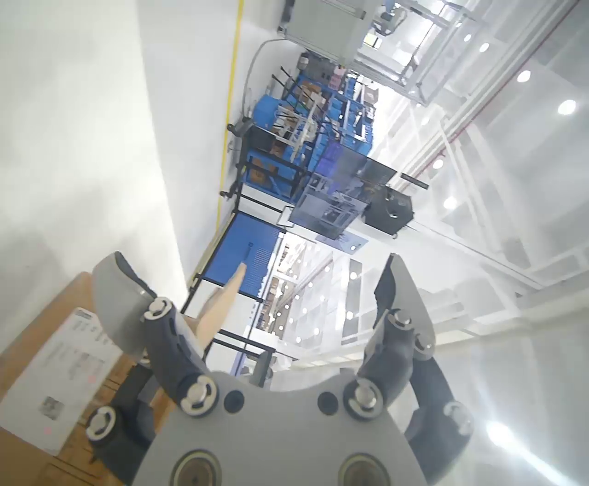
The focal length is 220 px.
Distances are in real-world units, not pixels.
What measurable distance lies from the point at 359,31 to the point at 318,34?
1.355 feet

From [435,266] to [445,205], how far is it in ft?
4.819

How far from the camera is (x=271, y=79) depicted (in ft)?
9.006

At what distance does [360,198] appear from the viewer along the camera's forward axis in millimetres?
2705

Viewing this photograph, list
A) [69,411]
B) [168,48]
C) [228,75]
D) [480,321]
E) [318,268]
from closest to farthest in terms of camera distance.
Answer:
[69,411]
[168,48]
[228,75]
[480,321]
[318,268]

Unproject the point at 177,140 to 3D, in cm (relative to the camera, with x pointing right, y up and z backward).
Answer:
(-69.6, 71.7, -144.8)

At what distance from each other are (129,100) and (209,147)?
78.09 inches

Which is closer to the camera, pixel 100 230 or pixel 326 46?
pixel 100 230

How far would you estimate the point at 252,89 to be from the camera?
90.87 inches

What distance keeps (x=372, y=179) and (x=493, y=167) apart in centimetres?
314.6

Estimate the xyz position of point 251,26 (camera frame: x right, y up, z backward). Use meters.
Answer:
(-0.237, 1.778, -1.668)

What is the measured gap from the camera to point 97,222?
0.839ft

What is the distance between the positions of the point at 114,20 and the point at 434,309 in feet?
17.838

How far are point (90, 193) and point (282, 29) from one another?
3.161 meters

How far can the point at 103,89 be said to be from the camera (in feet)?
0.617

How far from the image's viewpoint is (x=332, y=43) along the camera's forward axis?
2.224 meters

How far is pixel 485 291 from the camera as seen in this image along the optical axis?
151.26 inches

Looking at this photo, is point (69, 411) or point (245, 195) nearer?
point (69, 411)

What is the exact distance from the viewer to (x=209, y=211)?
275.7 centimetres

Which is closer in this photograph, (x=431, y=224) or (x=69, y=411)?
(x=69, y=411)

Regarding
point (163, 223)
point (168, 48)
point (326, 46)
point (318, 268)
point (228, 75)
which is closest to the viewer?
point (163, 223)

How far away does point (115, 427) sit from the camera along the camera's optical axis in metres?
0.061

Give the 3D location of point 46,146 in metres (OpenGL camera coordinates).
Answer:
(-0.189, 0.081, -0.161)
